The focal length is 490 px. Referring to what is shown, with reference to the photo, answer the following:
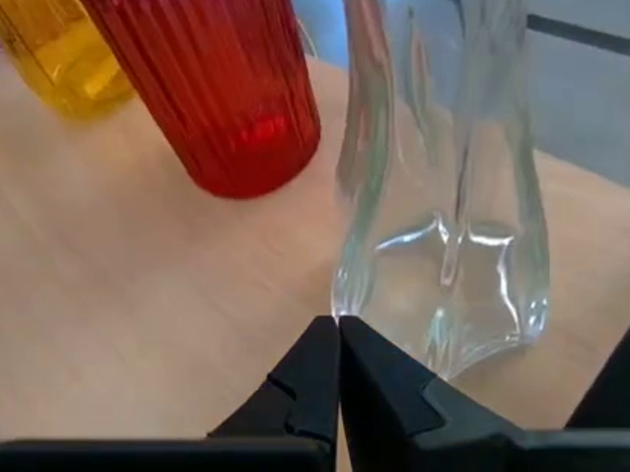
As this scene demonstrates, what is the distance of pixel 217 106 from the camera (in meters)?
0.159

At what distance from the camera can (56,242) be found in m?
0.200

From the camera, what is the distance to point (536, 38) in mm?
1655

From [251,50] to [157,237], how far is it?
0.270 ft

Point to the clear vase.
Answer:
(447, 175)

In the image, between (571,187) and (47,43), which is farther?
(47,43)

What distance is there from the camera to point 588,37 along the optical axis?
1619 millimetres

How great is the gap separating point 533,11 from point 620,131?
0.586m

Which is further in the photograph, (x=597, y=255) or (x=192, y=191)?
(x=192, y=191)

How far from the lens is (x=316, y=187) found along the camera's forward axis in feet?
0.622

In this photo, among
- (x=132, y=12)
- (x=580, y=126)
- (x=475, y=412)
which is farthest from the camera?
(x=580, y=126)

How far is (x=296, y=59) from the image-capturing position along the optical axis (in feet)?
0.557

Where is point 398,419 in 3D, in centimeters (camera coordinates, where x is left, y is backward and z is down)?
(-1.1, -6.4, 2.4)

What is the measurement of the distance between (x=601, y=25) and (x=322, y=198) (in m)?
1.840

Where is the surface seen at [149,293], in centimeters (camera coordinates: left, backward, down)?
(6.1, -17.8, 2.1)

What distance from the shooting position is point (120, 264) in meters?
0.187

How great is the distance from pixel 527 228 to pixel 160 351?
0.408 feet

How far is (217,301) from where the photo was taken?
17.1cm

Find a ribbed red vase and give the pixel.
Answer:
(202,70)
